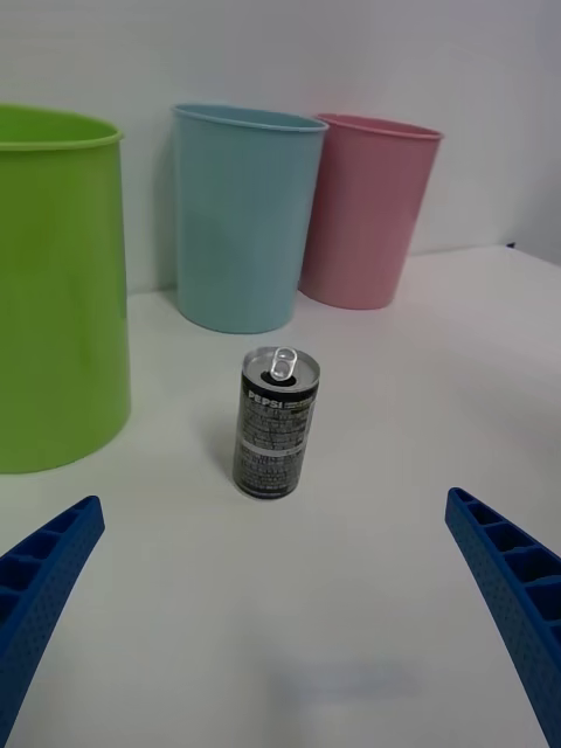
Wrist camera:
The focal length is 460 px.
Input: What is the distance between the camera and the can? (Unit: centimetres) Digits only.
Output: 30
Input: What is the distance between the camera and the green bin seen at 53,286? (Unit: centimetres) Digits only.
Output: 27
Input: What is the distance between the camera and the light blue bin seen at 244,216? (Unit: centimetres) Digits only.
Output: 46
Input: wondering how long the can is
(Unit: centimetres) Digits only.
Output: 11
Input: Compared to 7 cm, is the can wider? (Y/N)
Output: N
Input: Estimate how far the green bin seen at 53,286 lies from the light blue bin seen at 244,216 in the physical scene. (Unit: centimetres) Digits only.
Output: 24
